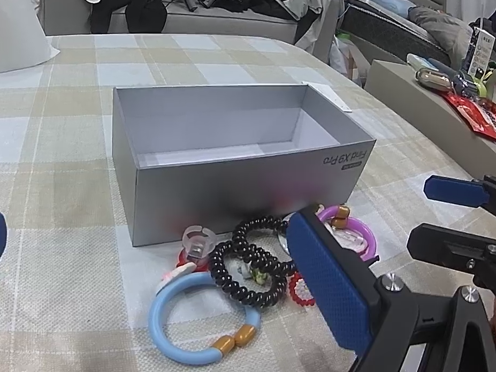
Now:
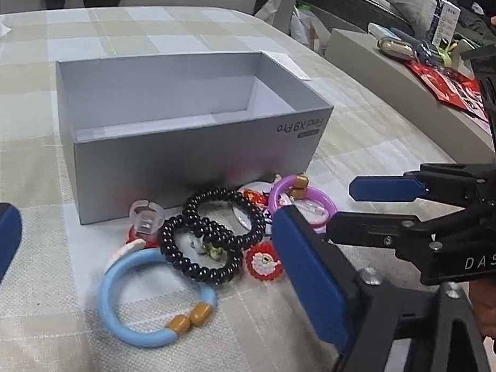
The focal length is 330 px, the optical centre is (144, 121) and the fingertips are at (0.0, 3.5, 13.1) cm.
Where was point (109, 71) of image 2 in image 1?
[163, 100]
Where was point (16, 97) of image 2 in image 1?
[66, 119]
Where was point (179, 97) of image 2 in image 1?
[228, 127]
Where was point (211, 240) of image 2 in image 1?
[258, 266]
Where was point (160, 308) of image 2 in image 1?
[207, 329]
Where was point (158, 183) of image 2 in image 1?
[210, 210]
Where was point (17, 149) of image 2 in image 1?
[69, 171]
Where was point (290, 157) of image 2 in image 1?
[333, 188]
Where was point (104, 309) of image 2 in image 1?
[153, 328]
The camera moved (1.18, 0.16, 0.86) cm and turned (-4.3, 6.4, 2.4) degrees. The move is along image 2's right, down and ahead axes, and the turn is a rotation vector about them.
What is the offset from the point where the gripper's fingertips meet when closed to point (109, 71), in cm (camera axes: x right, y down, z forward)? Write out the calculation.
Match in image 1: (163, 100)
Lens distortion: small
Without the rotation = (163, 100) rotated by (4.3, -6.4, -2.4) degrees = (125, 75)
Disparity in x = 125 − 109 = 16 px
Pixels from centre = 125 − 144 = -19 px
Depth = (focal length × move right − pixels from centre × move ahead) / disparity = (330 × 1.18 − (-19) × 0.86) / 16 = (389.4 − (-16.34)) / 16 = 405.74 / 16 = 25.4 cm
Right of the camera = (x − centre x) × depth / focal length = (109 − 144) × 25.4 / 330 = -2.7 cm
Down from the camera = (y − centre y) × depth / focal length = (71 − 121) × 25.4 / 330 = -3.8 cm
Offset = (right, down, depth) − fingertips = (-2.7, -3.8, 25.4) − (0.0, 3.5, 13.1) = (-2.7, -7.3, 12.3) cm
Between the fingers? no
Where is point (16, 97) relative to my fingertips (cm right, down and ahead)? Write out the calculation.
Match in image 1: (66, 119)
Lens distortion: too large to triangulate
Estimated depth ≈ 30.1 cm
Right of the camera ≈ -12.3 cm
Down from the camera ≈ -2.3 cm
Offset = (right, down, depth) − fingertips = (-12.3, -2.3, 30.1) − (0.0, 3.5, 13.1) = (-12.3, -5.8, 17.0) cm
Between the fingers? no
